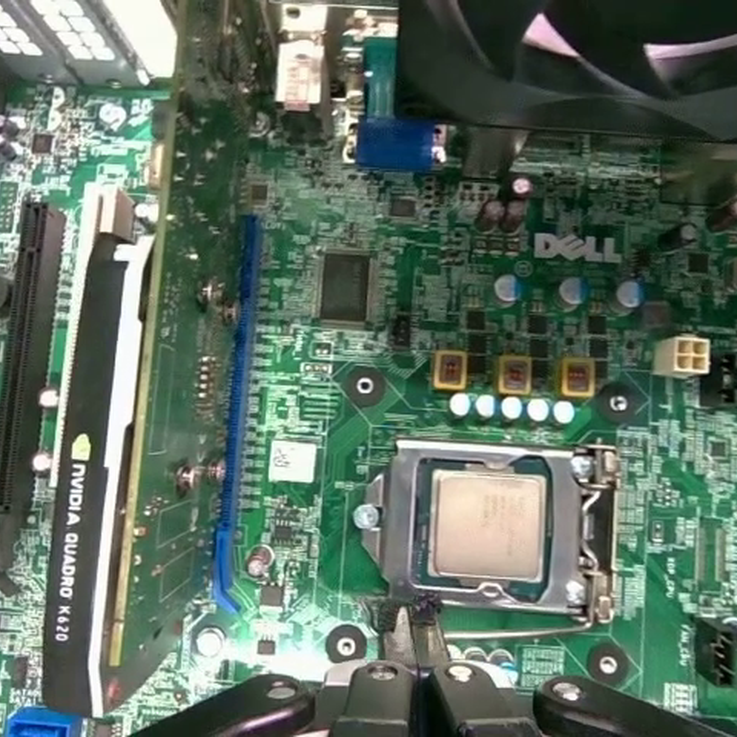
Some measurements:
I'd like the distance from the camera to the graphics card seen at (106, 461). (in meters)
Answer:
The depth is 0.109 m.
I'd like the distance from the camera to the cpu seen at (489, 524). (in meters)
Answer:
The depth is 0.172 m.
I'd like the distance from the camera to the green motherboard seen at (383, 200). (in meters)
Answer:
The depth is 0.186 m.
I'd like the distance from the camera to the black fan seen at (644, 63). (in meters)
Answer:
The depth is 0.123 m.
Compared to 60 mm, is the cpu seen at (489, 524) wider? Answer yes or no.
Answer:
no
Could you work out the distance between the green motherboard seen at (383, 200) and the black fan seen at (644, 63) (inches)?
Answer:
Around 3.2 in, point to point.
